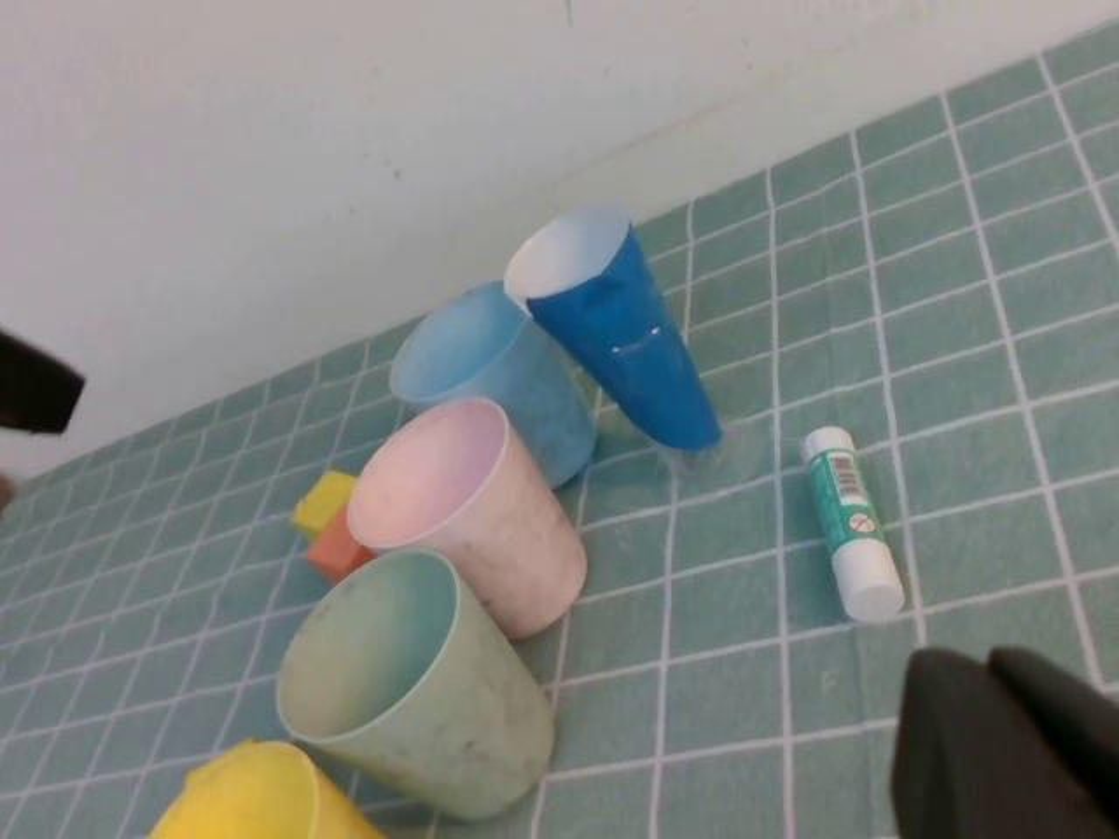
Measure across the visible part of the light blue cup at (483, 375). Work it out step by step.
True span ≈ 10.5 cm
Opposite edges: (426, 318), (578, 470)
Apparent span = sqrt((578 - 426)^2 + (470 - 318)^2) = 215 px
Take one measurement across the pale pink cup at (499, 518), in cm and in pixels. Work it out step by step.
True span ≈ 10.3 cm
Opposite edges: (384, 444), (585, 573)
Apparent span = sqrt((585 - 384)^2 + (573 - 444)^2) = 239 px
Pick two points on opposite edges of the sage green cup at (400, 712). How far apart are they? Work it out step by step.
True span ≈ 6.9 cm
Opposite edges: (339, 758), (503, 635)
Apparent span = sqrt((503 - 339)^2 + (758 - 635)^2) = 205 px
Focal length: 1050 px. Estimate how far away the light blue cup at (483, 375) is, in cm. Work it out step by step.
Distance = focal length * true span / apparent span = 1050 * 10.5 / 215 = 51.3 cm
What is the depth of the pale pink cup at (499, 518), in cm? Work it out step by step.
Distance = focal length * true span / apparent span = 1050 * 10.3 / 239 = 45.3 cm
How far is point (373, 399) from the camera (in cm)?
67.0
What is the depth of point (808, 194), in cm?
56.6
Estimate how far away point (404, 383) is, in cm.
49.0
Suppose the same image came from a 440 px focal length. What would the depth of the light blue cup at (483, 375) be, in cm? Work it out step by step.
Distance = focal length * true span / apparent span = 440 * 10.5 / 215 = 21.5 cm
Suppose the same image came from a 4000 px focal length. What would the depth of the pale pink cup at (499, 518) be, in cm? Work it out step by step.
Distance = focal length * true span / apparent span = 4000 * 10.3 / 239 = 172.4 cm
